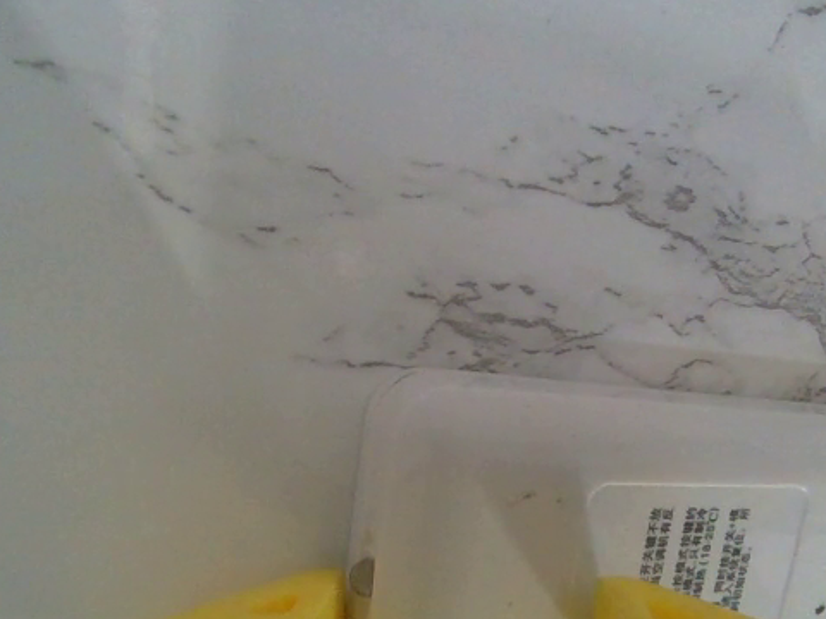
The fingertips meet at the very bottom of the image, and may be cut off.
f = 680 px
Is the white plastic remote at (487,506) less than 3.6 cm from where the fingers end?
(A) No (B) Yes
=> (B)
